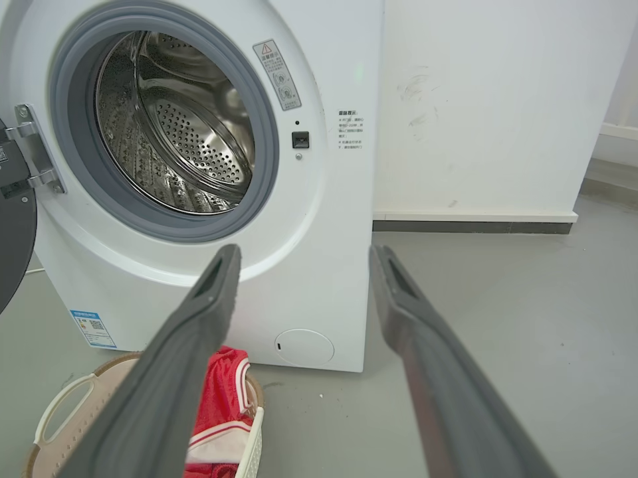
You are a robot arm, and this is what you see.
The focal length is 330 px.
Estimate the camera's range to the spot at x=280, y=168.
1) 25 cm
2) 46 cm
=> 2) 46 cm
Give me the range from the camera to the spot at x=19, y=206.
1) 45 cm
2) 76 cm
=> 1) 45 cm
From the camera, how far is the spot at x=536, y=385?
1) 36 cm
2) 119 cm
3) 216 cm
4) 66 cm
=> 4) 66 cm
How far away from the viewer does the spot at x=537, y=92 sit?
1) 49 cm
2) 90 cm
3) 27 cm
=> 2) 90 cm
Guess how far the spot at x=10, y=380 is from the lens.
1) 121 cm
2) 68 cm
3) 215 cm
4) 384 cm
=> 2) 68 cm
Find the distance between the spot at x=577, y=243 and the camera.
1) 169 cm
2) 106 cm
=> 2) 106 cm
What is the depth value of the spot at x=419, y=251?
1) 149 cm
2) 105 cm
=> 2) 105 cm
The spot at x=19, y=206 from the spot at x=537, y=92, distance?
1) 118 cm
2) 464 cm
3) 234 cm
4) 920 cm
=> 1) 118 cm
